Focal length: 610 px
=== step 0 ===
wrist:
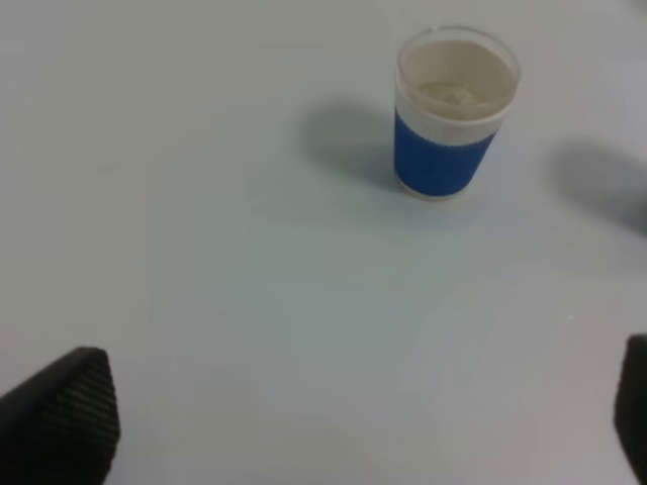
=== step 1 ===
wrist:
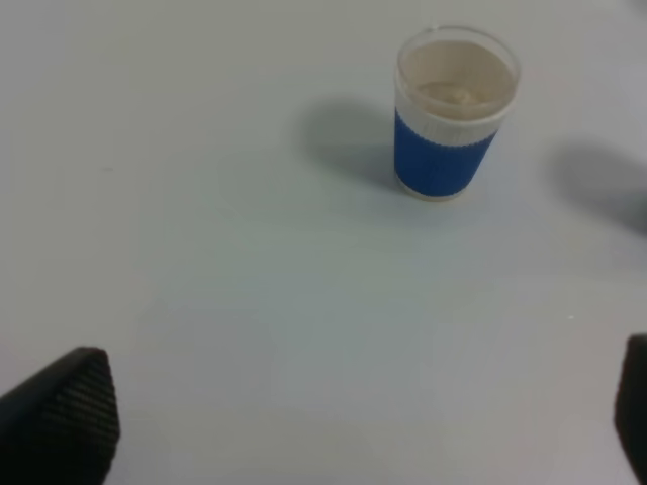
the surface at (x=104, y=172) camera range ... 0.42 meters
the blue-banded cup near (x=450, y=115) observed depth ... 0.33 meters
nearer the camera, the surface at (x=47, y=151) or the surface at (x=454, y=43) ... The surface at (x=454, y=43)
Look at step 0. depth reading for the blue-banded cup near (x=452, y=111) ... 0.33 meters
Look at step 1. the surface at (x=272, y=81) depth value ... 0.47 meters
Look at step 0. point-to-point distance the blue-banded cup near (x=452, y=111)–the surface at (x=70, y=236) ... 0.25 meters
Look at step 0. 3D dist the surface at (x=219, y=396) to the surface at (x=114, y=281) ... 0.10 meters
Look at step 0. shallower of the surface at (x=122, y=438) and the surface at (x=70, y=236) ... The surface at (x=122, y=438)
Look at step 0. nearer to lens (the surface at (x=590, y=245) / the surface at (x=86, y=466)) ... The surface at (x=86, y=466)
